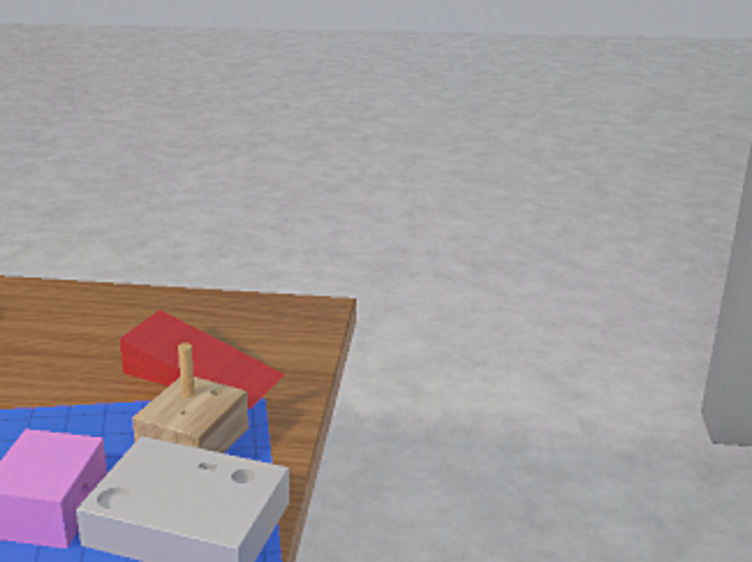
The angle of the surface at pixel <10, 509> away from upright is 0 deg.
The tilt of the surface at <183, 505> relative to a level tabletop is 0 deg.
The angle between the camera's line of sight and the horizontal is 26 deg.
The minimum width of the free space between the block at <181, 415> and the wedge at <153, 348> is 2.4cm.
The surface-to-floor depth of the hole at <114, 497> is 0.5cm.
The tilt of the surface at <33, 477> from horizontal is 0 deg.
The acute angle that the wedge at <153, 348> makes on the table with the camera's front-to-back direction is 67 deg.
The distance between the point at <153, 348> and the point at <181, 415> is 11.9cm.
